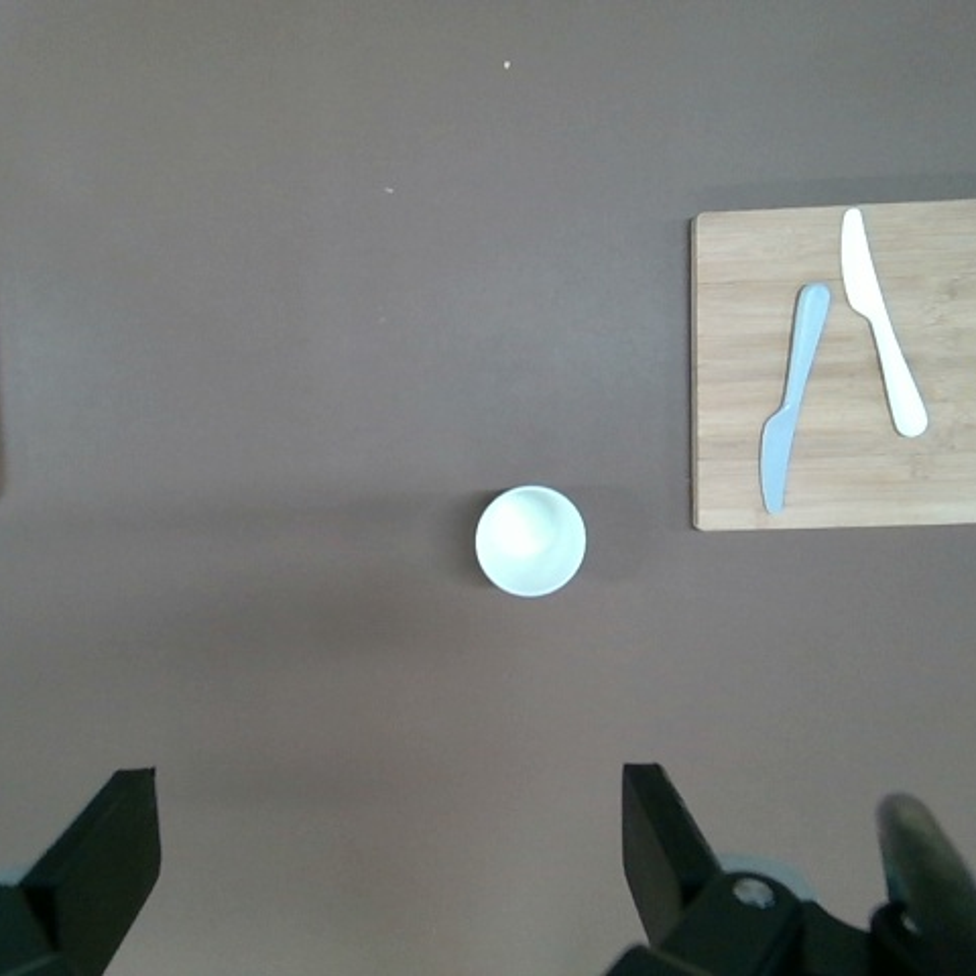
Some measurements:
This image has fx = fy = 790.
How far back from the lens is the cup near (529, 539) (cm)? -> It's 60.4 centimeters away.
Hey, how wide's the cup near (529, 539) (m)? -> Best guess: 0.080 meters.
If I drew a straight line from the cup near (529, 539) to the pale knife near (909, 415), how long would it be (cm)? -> Looks like 30.4 centimeters.
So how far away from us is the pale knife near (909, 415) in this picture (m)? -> Maybe 0.594 meters.
